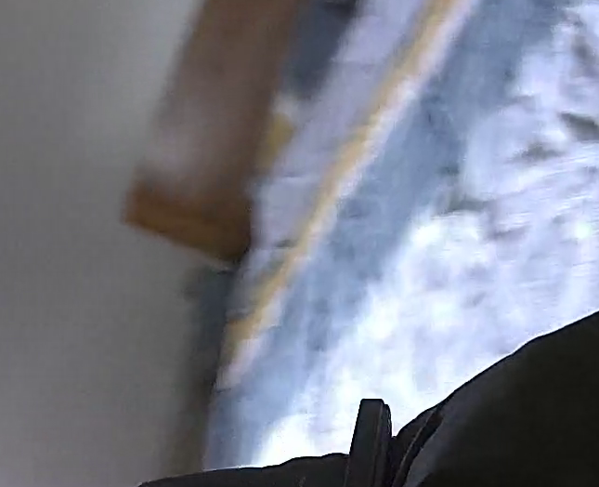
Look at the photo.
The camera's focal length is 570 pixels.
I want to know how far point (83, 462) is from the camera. ~168.7 centimetres.
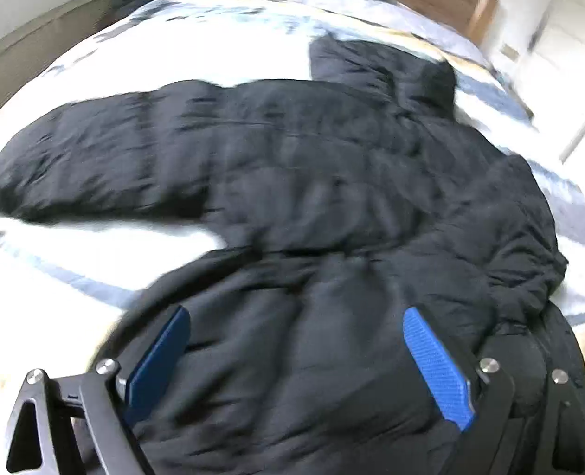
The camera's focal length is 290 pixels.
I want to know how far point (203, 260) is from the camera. ~20.0 centimetres.
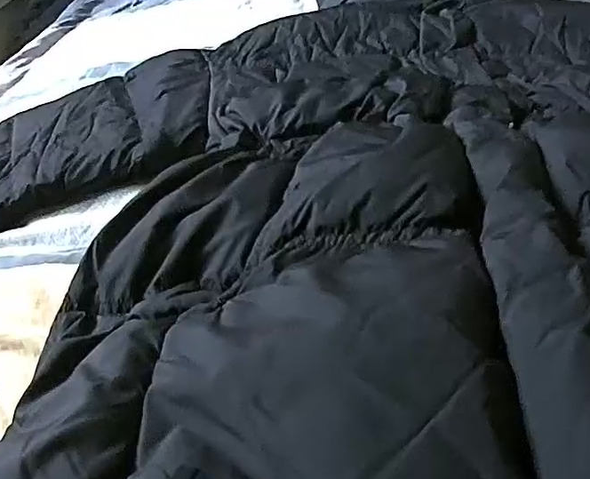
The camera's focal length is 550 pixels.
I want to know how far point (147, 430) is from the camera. ~21.0 centimetres.
